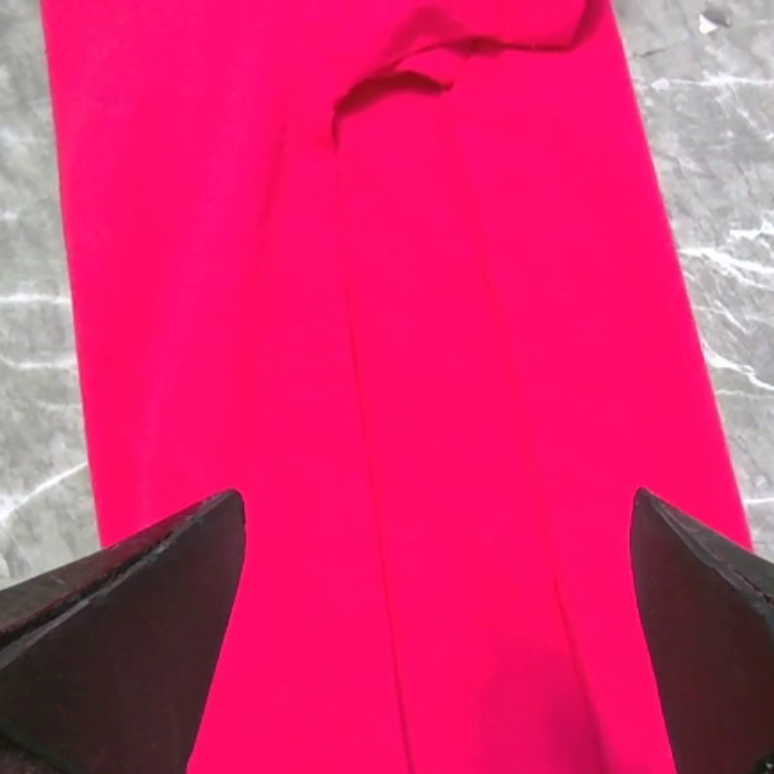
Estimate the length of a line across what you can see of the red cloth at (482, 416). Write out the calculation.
Physical size ≈ 25.6 cm
Endpoints: (91, 453), (709, 395)
Size in the image = √((709 - 91)² + (453 - 395)²) = 621 px
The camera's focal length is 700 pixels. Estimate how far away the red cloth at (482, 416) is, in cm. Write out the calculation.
Depth = focal length · physical size / size in the image = 700 · 25.6 / 621 = 28.9 cm
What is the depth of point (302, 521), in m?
0.285
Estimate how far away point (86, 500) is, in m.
0.287
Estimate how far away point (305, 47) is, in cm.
29.3
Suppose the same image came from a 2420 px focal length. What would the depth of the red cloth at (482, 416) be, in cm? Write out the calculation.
Depth = focal length · physical size / size in the image = 2420 · 25.6 / 621 = 99.8 cm
